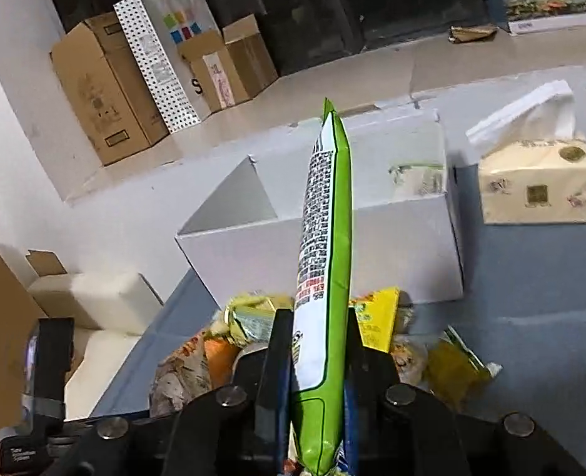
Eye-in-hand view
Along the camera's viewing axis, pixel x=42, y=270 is 122.8 centimetres out.
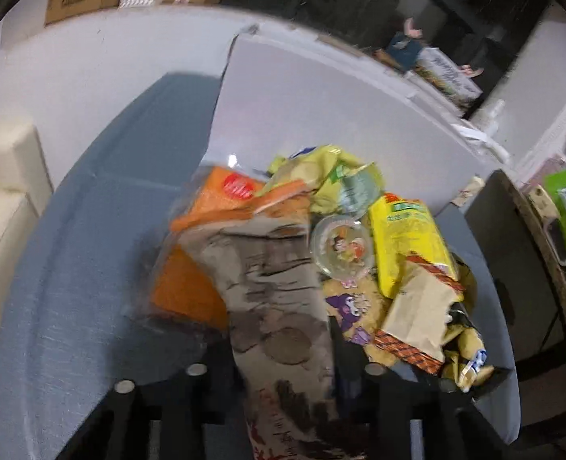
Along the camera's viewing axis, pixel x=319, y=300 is 8.6 centimetres out.
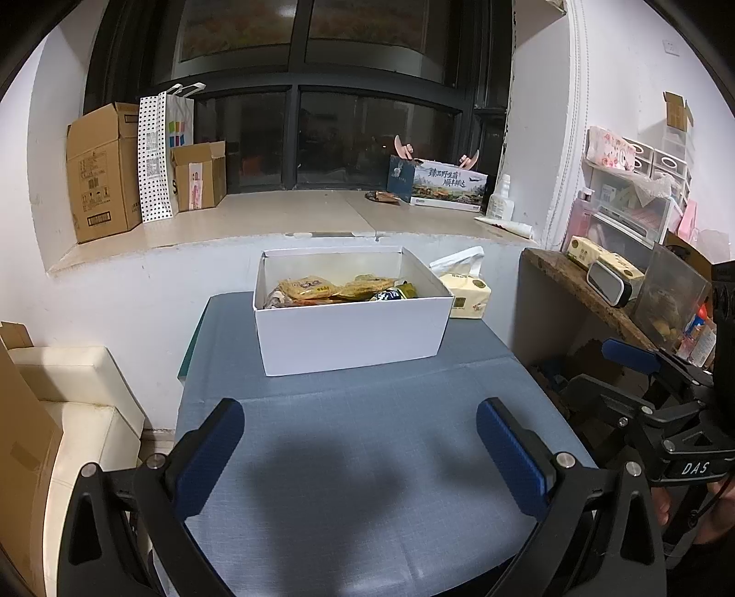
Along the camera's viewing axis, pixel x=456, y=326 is 55.4 centimetres out.
